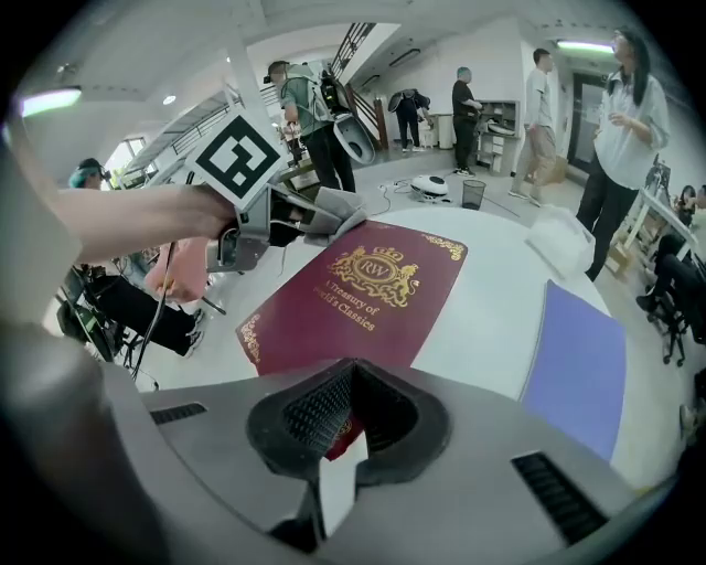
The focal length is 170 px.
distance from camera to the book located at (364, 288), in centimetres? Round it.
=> 16 centimetres.
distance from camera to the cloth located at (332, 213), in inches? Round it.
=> 9 inches.
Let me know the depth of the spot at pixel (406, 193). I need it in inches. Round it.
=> 78 inches.
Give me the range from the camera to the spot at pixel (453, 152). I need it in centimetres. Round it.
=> 240 centimetres.
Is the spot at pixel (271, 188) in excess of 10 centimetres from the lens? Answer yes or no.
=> Yes.
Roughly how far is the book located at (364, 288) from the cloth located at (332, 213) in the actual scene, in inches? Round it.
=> 5 inches.
